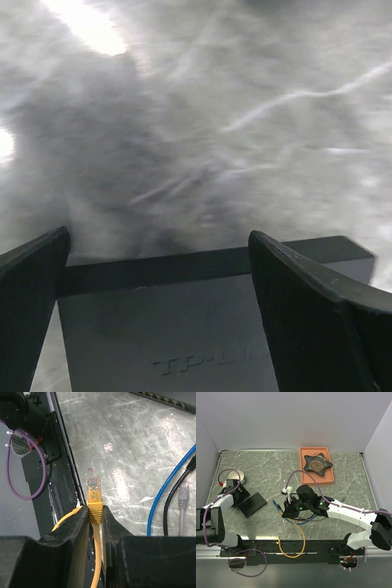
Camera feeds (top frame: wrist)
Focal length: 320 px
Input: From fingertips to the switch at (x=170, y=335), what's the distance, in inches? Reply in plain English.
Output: The Euclidean distance from the gripper fingertips to the switch at (x=170, y=335) is 2.0 inches.
